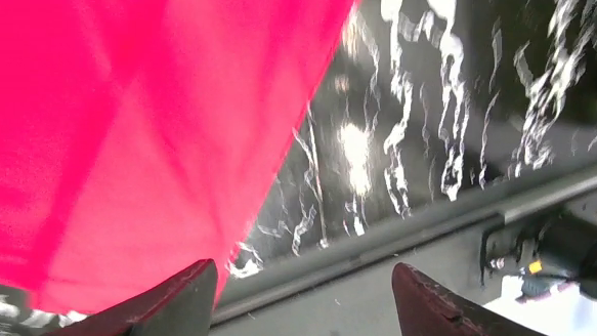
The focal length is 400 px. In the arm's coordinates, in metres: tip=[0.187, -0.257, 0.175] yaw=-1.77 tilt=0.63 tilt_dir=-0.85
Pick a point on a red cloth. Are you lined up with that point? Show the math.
Red cloth: pixel (145, 94)
Spot straight below the gripper: (216, 171)
Error right in the image: about -0.041 m
Error up in the image: about 0.054 m
Image right, in the arm's axes = (cos(yaw), sin(yaw)) = (cos(-1.77), sin(-1.77)) = (-0.198, -0.980)
Image up, in the arm's axes = (-sin(yaw), cos(yaw)) = (0.980, -0.198)
Move = error right * image right + error up * image up = -0.041 * (-0.198, -0.980) + 0.054 * (0.980, -0.198) = (0.061, 0.029) m
Target = tip + move = (0.187, -0.257) + (0.061, 0.029) = (0.248, -0.228) m
Distance to move = sqrt(0.061^2 + 0.029^2) = 0.068 m
Lined up (within 0.02 m)? 0.068 >= 0.02, so no
